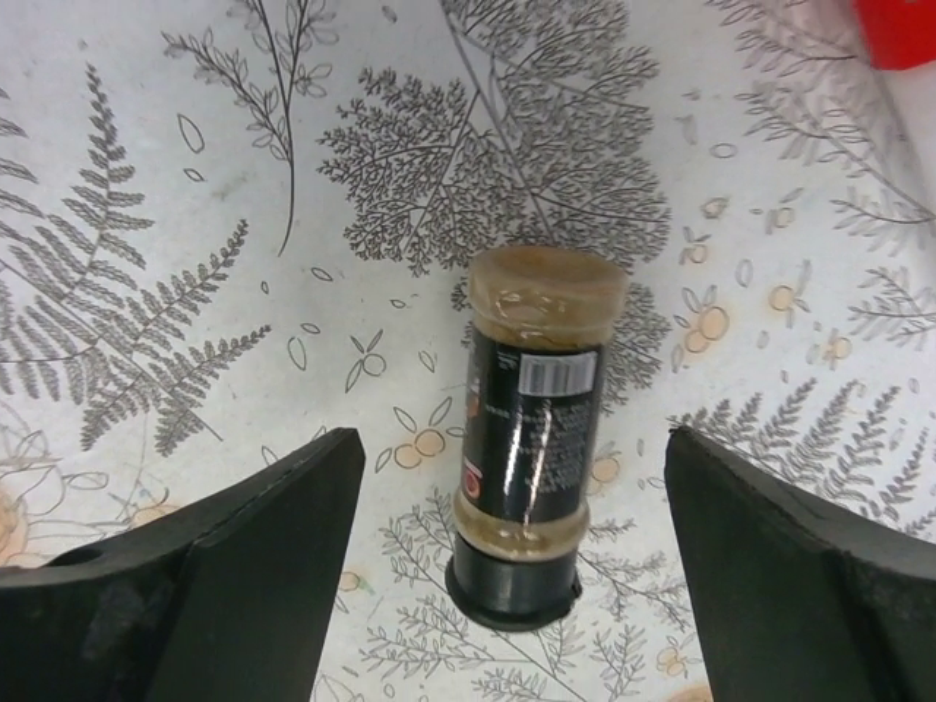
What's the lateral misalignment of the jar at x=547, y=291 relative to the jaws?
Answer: right 0.008 m
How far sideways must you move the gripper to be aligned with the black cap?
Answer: right 0.001 m
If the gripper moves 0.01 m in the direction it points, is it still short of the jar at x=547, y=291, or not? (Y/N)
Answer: Y
